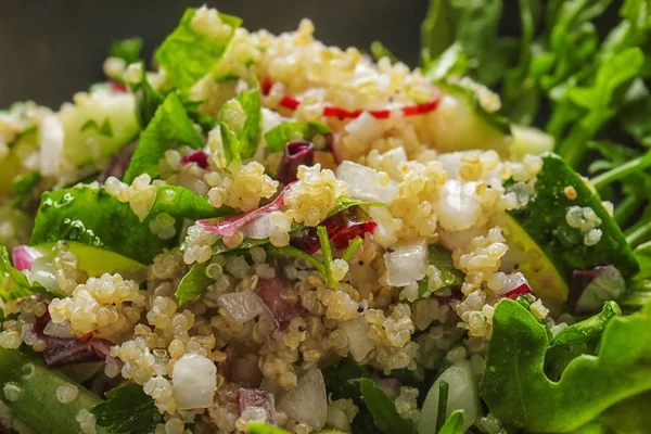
Input: How far apart, point to point, are the point at (189, 332) and the chopped white onion at (51, 144)?
(A) 3.1 in
(B) 1.2 in
(C) 1.9 in
Output: (C)
Input: Work out which of the leafy green at (125, 224) and the chopped white onion at (51, 144) is closer to the camera.
(A) the chopped white onion
(B) the leafy green
Output: (B)
Input: What is the distance between the camera and the green cucumber piece at (564, 234)?
(A) 5.9 in
(B) 3.3 in
Output: (A)
Input: Quick sanity check: the parsley leaf at (193, 283) more than 3.5 in out from the camera?
(A) Yes
(B) No
Output: (A)
Input: How far away does the point at (416, 104) sit from the point where this was shot?
(A) 6.5 in
(B) 10.2 in
Output: (A)
Input: Any idea how far the leafy green at (125, 224) is from the parsley leaf at (193, 283)?
(A) 2.0 in
(B) 1.1 in
(C) 0.6 in
Output: (C)
Input: closer one? the point at (30, 163) / the point at (189, 332)
(A) the point at (30, 163)
(B) the point at (189, 332)
Output: (B)
